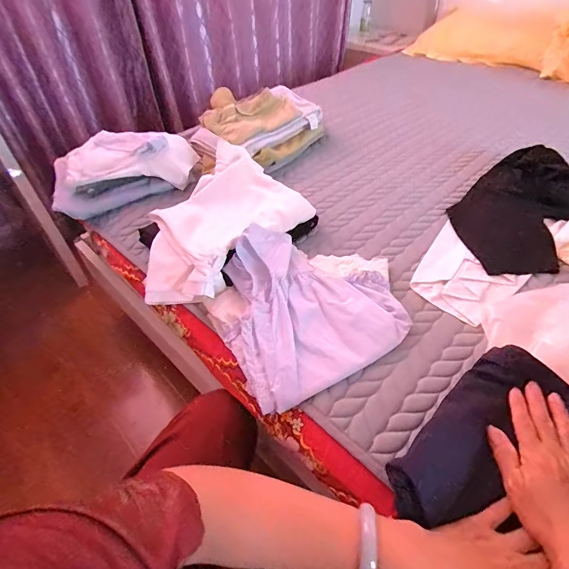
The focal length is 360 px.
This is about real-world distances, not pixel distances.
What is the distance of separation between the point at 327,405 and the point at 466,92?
127.8 cm

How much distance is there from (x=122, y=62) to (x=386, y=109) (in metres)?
1.028

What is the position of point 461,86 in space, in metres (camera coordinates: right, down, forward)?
(0.642, -0.716, 1.312)

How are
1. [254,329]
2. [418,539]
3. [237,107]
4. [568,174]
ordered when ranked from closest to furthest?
[418,539] < [254,329] < [568,174] < [237,107]

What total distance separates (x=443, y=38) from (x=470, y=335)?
1.626 metres

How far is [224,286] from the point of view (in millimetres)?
599

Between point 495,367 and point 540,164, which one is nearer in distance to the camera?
point 495,367

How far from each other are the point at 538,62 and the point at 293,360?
164.8 centimetres

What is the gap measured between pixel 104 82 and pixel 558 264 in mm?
1601

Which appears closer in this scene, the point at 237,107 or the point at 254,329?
the point at 254,329

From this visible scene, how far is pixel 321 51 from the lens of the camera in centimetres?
209.9

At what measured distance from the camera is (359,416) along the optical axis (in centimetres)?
46.0

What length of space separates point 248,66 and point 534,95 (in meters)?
1.312

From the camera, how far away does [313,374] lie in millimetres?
492

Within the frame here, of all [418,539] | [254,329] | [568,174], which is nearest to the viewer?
[418,539]

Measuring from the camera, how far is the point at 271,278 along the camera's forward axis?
56.2 cm

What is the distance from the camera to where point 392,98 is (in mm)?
1280

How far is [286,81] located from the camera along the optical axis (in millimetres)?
2062

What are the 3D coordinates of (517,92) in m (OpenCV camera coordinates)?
(0.792, -0.651, 1.231)

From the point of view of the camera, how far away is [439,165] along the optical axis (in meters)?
0.894

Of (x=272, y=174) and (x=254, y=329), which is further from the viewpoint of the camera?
(x=272, y=174)

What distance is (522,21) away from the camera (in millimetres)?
1418

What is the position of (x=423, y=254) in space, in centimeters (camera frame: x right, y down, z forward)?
(25.0, -5.4, 65.4)
